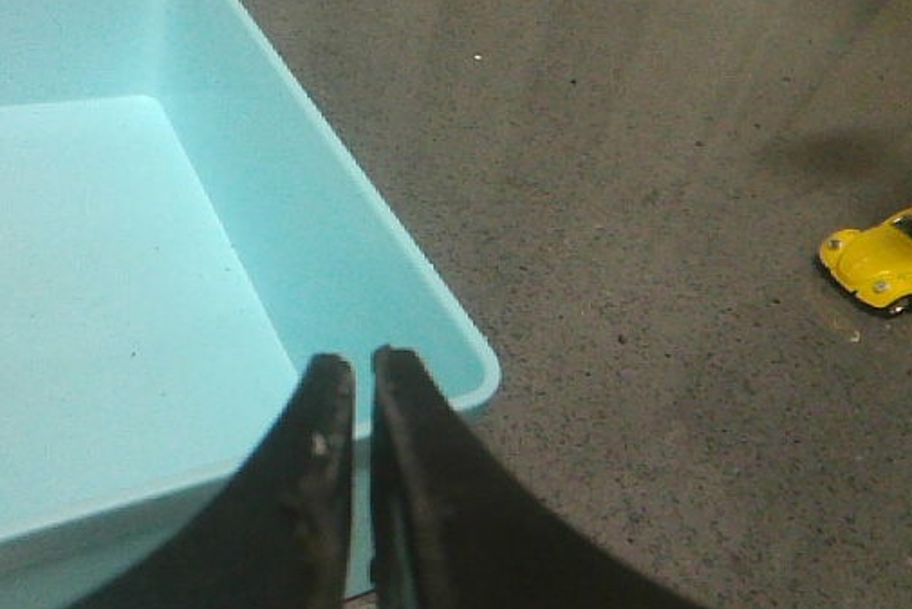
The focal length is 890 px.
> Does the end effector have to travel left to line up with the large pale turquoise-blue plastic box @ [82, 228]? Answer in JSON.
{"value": true}
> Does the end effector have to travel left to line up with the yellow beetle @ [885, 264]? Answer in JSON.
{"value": false}
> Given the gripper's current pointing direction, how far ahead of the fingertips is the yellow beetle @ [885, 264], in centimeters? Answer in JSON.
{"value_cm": 30.9}
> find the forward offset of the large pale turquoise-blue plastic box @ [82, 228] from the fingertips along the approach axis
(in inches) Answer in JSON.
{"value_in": 10.2}
